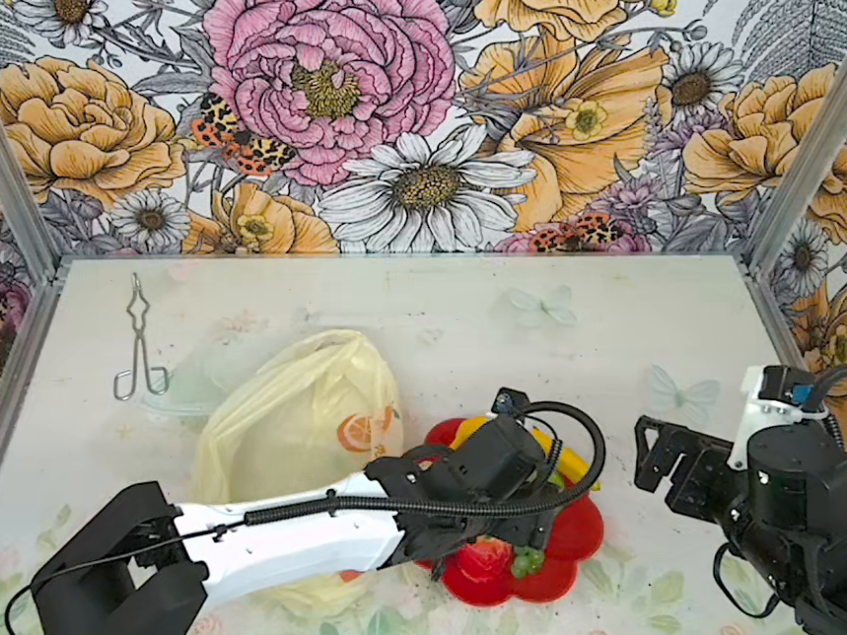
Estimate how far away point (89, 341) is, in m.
1.134
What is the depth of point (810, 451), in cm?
50.8
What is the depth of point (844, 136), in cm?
106.1
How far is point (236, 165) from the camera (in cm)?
113.6
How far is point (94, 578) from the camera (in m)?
0.488
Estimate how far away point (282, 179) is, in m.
1.157
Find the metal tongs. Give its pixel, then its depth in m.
(137, 308), 1.180 m
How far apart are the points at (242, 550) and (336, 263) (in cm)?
81.7
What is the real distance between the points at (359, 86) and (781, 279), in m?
0.761
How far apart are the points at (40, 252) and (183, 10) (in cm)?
50.3
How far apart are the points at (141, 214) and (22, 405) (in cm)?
35.2
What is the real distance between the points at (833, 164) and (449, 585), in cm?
82.7
